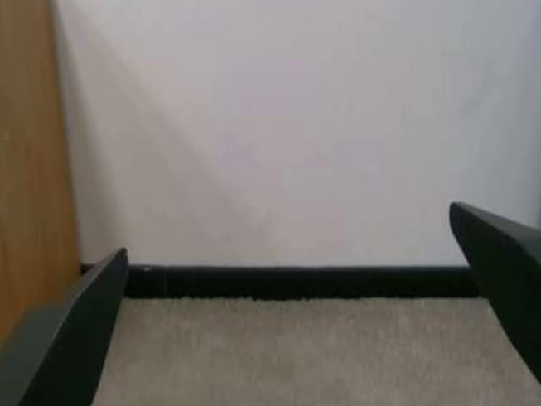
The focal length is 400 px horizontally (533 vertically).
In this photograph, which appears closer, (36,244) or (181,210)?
(36,244)

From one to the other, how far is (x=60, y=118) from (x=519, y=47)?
75.7 cm

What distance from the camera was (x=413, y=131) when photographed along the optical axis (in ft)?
2.25

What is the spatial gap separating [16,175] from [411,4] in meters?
0.61

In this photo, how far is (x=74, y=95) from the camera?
64.2 cm

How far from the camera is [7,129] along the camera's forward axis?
1.645 ft

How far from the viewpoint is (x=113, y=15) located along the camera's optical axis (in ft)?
2.00

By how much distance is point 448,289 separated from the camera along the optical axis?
77.5 cm

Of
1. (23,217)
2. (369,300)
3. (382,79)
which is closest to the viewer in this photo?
(23,217)

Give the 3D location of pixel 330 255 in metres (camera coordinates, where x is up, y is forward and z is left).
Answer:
(-0.073, 0.753, -0.110)

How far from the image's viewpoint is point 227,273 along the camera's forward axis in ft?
2.46

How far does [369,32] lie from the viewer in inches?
24.95

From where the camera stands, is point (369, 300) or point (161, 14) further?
point (369, 300)

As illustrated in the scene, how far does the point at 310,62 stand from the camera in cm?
64.4

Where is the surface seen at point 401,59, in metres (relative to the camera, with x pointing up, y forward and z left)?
(0.176, 0.648, -0.213)

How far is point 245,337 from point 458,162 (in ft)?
1.43

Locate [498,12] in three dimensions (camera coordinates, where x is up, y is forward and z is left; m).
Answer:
(0.230, 0.633, -0.365)

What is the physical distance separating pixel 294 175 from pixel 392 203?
0.598 feet

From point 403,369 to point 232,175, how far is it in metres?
0.37

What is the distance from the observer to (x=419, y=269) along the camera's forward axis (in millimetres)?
763

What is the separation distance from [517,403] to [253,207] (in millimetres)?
472

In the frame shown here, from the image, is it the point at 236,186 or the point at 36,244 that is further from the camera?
the point at 236,186

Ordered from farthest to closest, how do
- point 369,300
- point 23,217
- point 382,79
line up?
point 369,300 > point 382,79 > point 23,217
